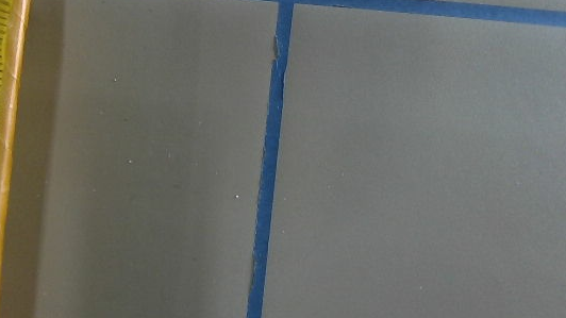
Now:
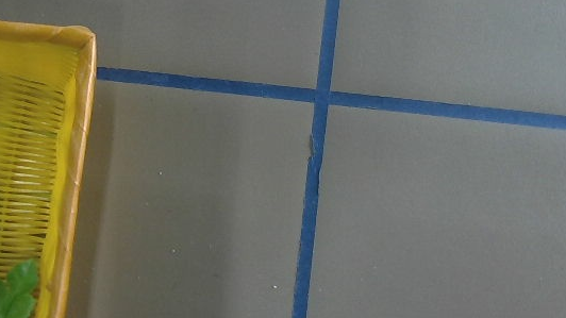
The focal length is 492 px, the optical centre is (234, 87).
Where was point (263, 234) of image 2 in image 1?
[225, 142]
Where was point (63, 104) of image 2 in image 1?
[8, 7]
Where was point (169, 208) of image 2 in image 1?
[125, 117]
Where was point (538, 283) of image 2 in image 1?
[516, 188]
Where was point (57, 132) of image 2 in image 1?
[3, 37]
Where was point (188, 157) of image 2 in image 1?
[145, 63]
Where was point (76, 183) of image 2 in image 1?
[14, 76]
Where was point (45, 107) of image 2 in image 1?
out of view
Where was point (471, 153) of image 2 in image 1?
[446, 52]
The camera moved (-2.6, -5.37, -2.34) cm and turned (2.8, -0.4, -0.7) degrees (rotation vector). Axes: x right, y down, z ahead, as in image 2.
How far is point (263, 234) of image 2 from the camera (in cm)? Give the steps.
Same point in image 1: (225, 142)
Lens distortion: small
With the camera's turn undone = (225, 142) rotated by (-2.8, 0.4, 0.7) degrees = (228, 166)
Shift in y = 166 - 234 = -68 px
Pixels from centre = 166 - 87 = 79 px
Depth = (focal length · move down - pixels from centre · move ahead) / shift = (492 · (-5.37) - 79 · (-2.34)) / (-68) = (-2642.04 - (-184.86)) / (-68) = -2457.18 / (-68) = 36.1 cm
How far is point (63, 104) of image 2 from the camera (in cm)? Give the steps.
Same point in image 1: (8, 7)
Lens distortion: small
With the camera's turn undone = (8, 7) rotated by (-2.8, 0.4, 0.7) degrees = (15, 29)
Shift in y = 29 - 104 = -75 px
Pixels from centre = 29 - 87 = -58 px
Depth = (focal length · move down - pixels from centre · move ahead) / shift = (492 · (-5.37) - (-58) · (-2.34)) / (-75) = (-2642.04 - 135.72) / (-75) = -2777.76 / (-75) = 37.0 cm
